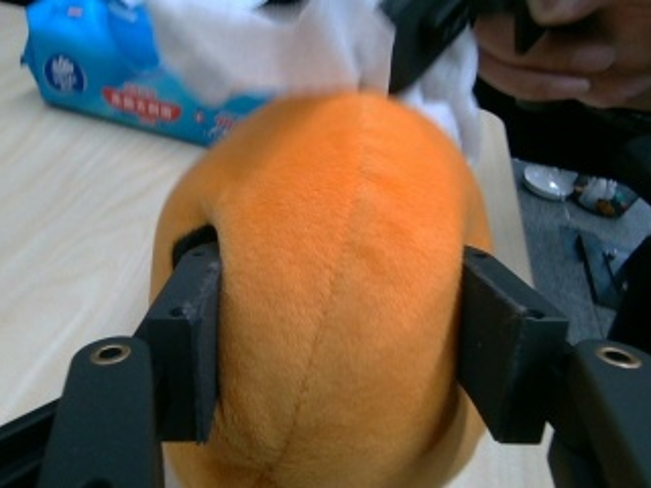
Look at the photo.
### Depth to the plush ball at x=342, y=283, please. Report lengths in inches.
3.0

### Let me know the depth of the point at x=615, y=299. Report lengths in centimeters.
121.6

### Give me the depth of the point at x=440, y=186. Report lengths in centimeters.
8.9

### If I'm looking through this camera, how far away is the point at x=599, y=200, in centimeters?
151.6

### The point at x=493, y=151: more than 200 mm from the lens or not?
Yes.

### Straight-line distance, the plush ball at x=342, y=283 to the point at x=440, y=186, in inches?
1.2

